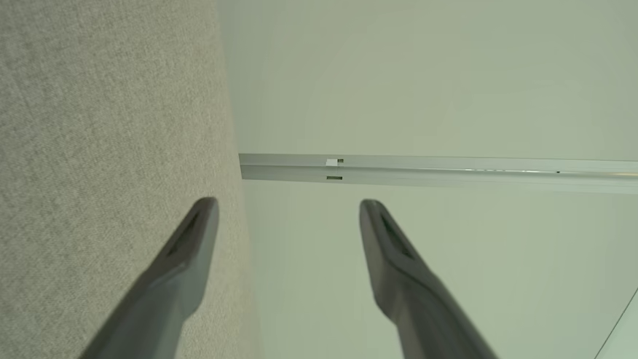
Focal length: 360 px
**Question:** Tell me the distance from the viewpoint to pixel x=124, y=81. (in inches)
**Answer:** Maybe 7.1 in.

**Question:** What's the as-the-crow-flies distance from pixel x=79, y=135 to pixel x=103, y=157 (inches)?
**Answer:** It's about 0.7 in.

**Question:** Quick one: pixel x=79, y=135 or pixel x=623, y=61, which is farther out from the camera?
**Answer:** I'd go with pixel x=623, y=61.

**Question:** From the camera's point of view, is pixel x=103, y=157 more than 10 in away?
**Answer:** No.

